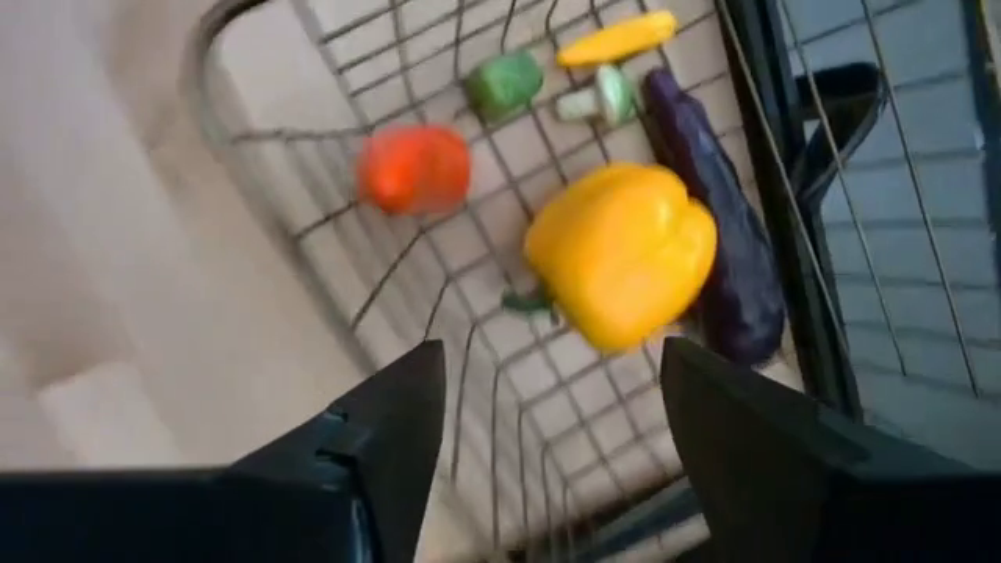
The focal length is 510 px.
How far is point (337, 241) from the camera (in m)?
0.251
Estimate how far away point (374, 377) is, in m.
0.086
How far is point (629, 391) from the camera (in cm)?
29.7
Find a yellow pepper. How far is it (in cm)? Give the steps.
Position in the image: (620, 240)
Opposite edges: (571, 186), (680, 315)
Size in the image = √((680 − 571)² + (315 − 186)²) = 169 px
Real size ≈ 7.3 cm
Depth = focal length × real size ÷ size in the image = 510 × 7.3 ÷ 169 = 22.0 cm
